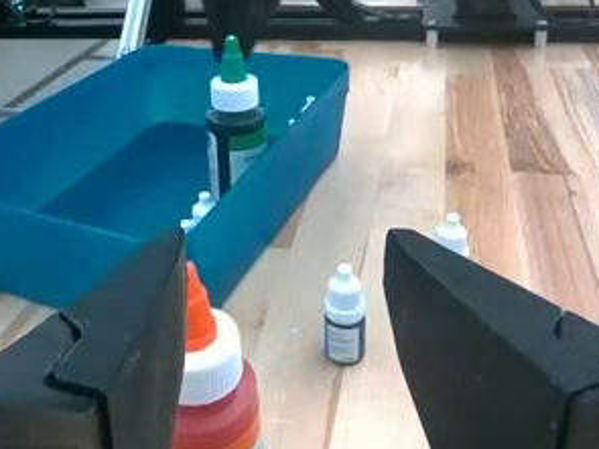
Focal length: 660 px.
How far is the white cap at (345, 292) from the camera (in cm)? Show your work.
Real span ≈ 2.6 cm
Opposite edges: (345, 265), (345, 324)
Span in pixels = 324 − 265 = 59 px
Depth = focal length × real span ÷ span in pixels = 660 × 2.6 ÷ 59 = 29.1 cm
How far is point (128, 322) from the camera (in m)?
0.07
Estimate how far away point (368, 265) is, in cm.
37.5
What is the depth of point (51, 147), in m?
0.47
